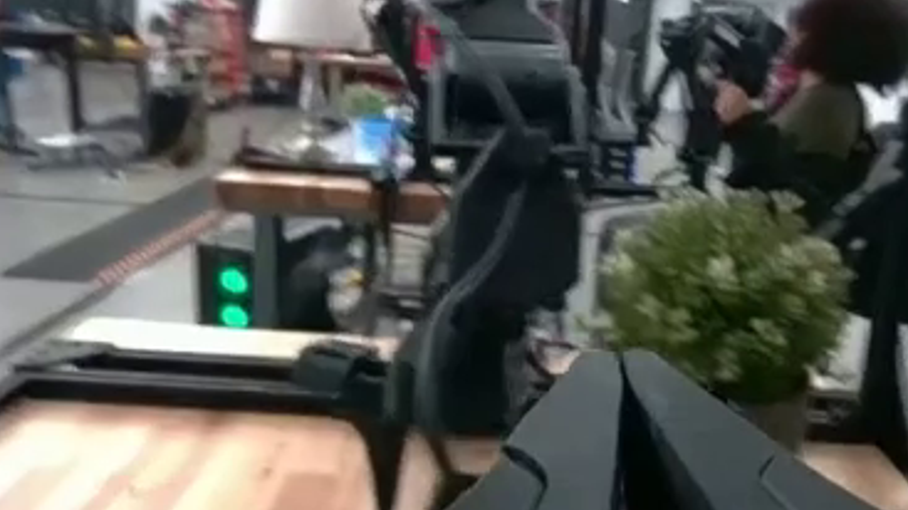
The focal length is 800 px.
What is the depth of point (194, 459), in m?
0.59
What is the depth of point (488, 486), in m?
0.07
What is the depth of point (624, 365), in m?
0.10
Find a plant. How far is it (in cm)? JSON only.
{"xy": [723, 283], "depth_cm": 48.2}
